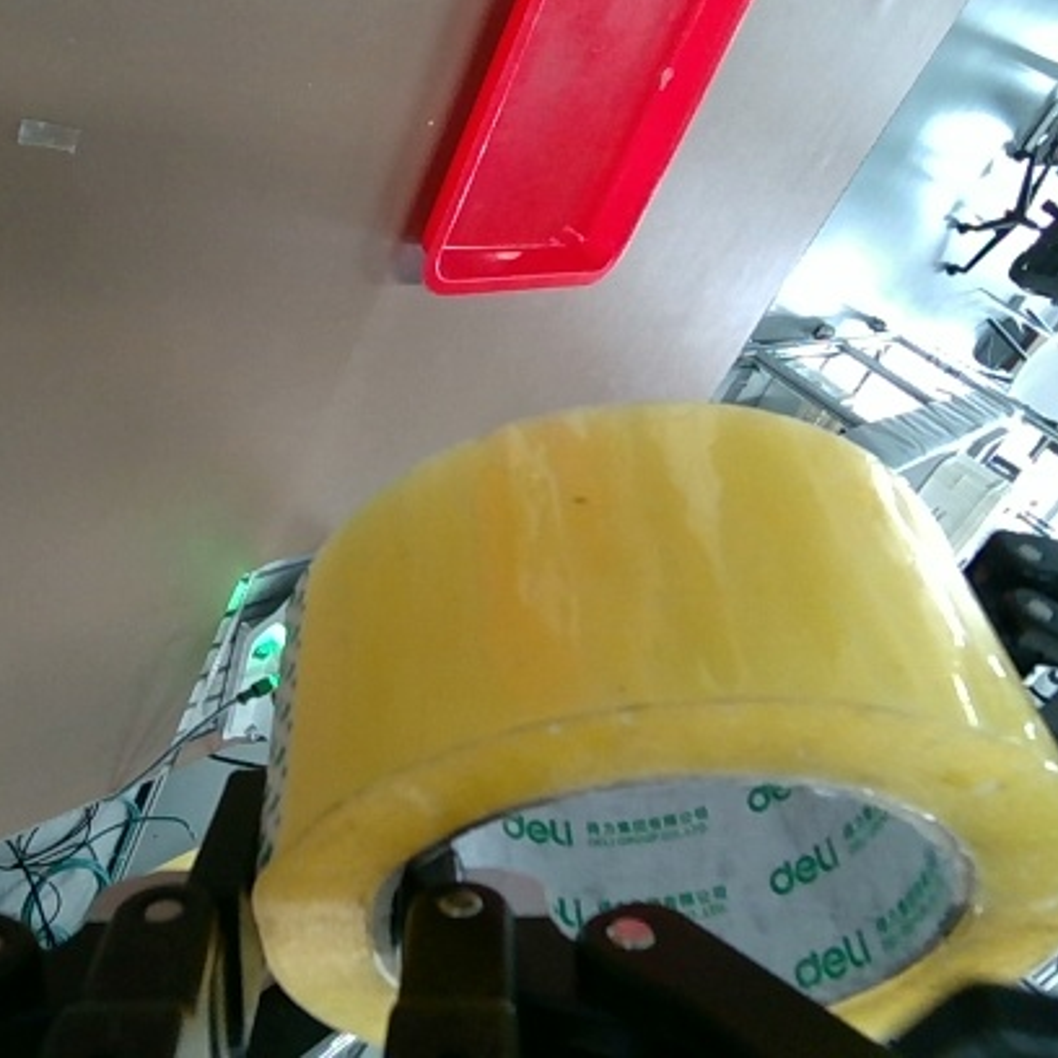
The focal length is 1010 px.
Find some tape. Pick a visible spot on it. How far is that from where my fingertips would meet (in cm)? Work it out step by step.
Where the fingertips would meet: pixel (339, 826), depth ≈ 16.4 cm
Tape: pixel (644, 654), depth ≈ 10.8 cm
Forward = object depth - fingertip depth = 10.8 - 16.4 = -5.6 cm
Right of the fingertips ≈ 3.6 cm
Down from the fingertips ≈ -4.0 cm
Straight-line distance = √(forward² + right² + down²) = √((-5.6)² + 3.6² + (-4.0)²) = 7.8 cm
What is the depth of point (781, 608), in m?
0.112
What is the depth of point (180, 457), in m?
0.720
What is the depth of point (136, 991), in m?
0.099
